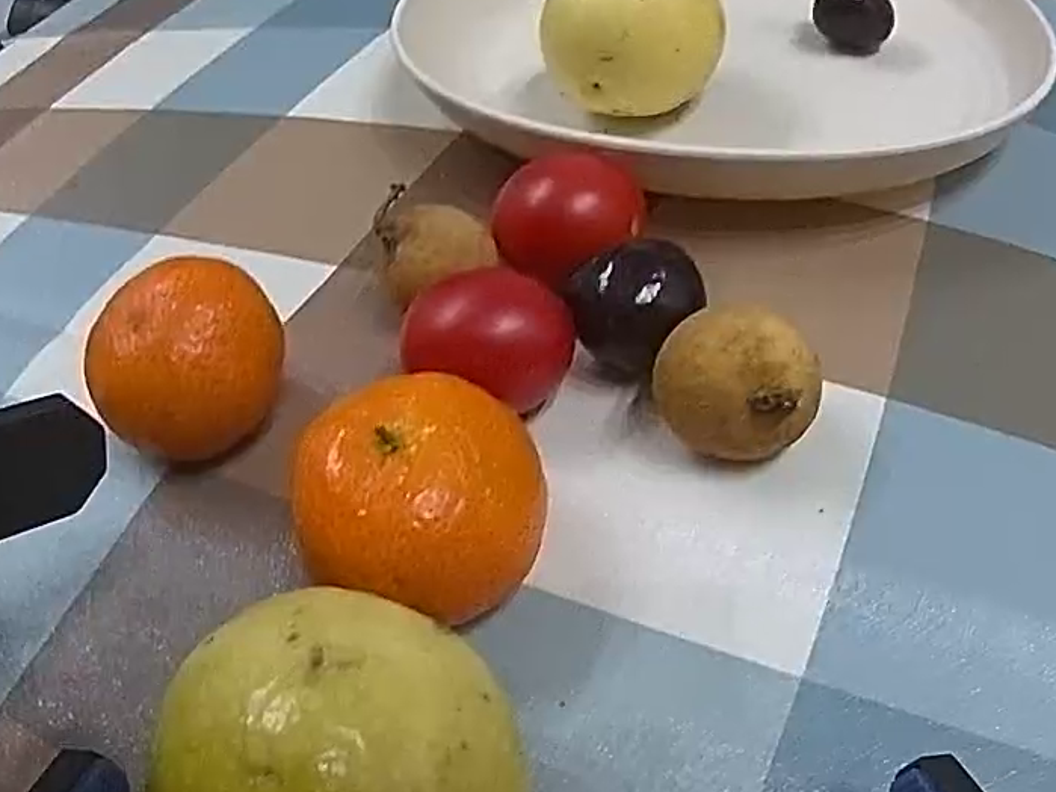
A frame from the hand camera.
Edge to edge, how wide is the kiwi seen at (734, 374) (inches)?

1.2in

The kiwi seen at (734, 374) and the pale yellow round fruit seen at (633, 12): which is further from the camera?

the pale yellow round fruit

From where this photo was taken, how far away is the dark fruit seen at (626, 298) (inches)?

6.7in

